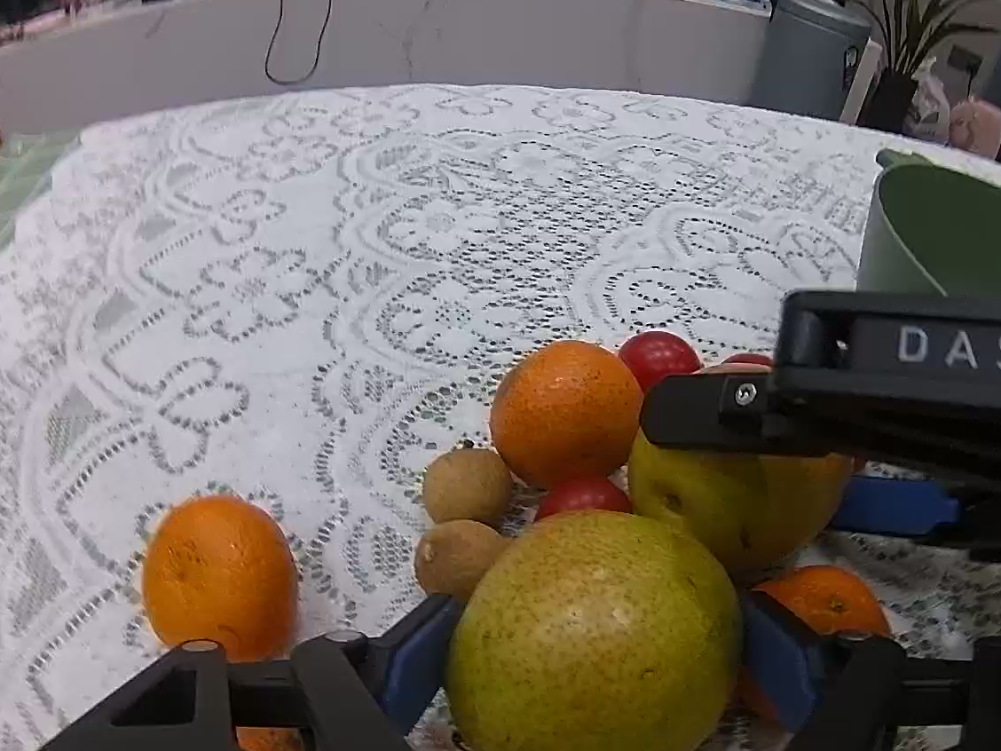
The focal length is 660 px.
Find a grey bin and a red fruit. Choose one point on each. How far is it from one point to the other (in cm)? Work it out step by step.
Grey bin: pixel (815, 46), depth: about 134.7 cm
Red fruit: pixel (587, 491), depth: about 18.8 cm
Gap across the image: about 113.2 cm
Depth gap = 134.7 - 18.8 = 115.9 cm
Distance = sqrt(gap across the image^2 + depth gap^2) = sqrt(113.2^2 + 115.9^2) = 162.0 cm
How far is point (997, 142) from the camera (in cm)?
180.4
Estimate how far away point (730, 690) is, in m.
0.129
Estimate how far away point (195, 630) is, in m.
0.135
